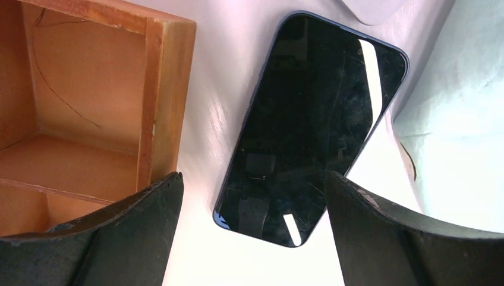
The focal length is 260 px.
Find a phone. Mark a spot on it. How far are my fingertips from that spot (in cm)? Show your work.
Where the fingertips would meet: pixel (252, 176), depth ≈ 14.9 cm
Phone: pixel (334, 71), depth ≈ 13.2 cm
Forward = object depth - fingertip depth = 13.2 - 14.9 = -1.7 cm
Right of the fingertips ≈ 4.3 cm
Down from the fingertips ≈ -5.6 cm
Distance = √(forward² + right² + down²) = √((-1.7)² + 4.3² + (-5.6)²) = 7.3 cm
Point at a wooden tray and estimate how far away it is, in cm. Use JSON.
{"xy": [97, 55], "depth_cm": 13.8}
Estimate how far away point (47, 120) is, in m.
0.157
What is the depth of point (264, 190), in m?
0.168
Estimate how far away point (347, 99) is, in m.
0.138
